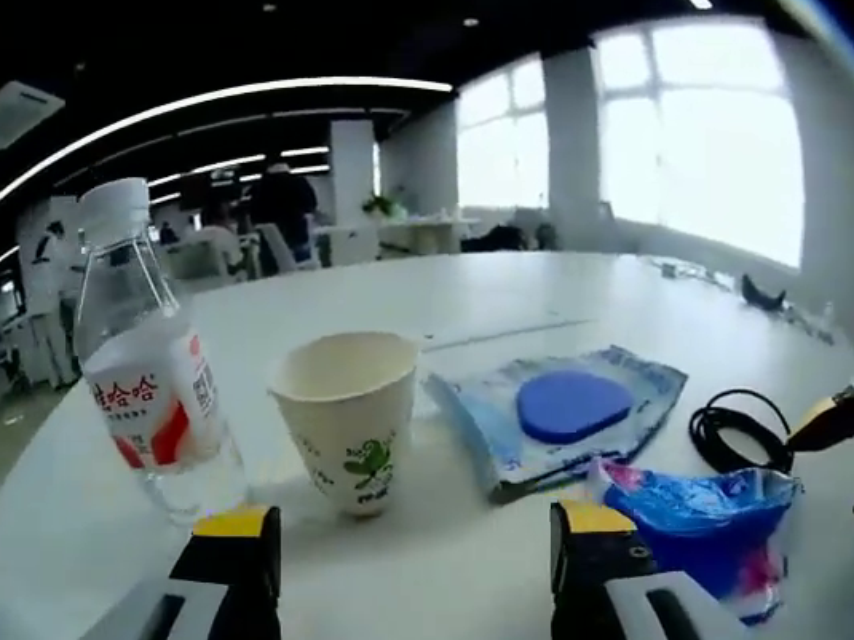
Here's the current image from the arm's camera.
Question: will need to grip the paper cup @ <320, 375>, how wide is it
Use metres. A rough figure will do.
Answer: 0.06 metres

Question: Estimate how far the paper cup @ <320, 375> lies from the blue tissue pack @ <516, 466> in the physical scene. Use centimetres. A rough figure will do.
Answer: 12 centimetres

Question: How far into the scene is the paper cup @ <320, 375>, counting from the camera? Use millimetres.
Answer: 171 millimetres

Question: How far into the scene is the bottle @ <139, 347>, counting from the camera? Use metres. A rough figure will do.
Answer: 0.09 metres

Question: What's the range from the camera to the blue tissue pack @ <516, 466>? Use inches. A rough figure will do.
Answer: 7 inches

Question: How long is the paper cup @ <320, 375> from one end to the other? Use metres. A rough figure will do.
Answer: 0.09 metres

